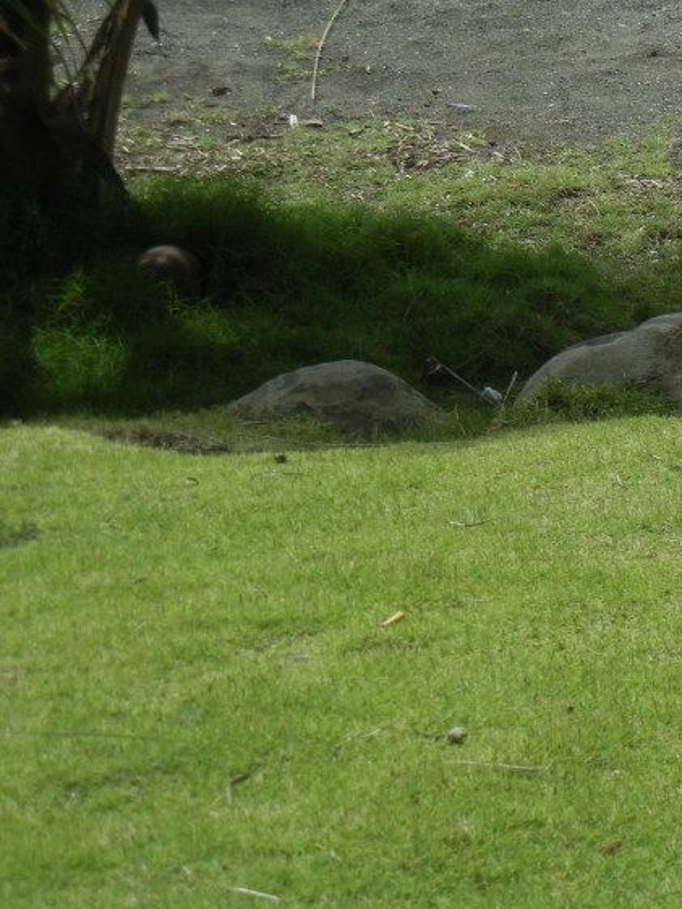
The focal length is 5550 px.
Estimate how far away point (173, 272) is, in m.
10.943
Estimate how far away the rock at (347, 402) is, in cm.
930.0
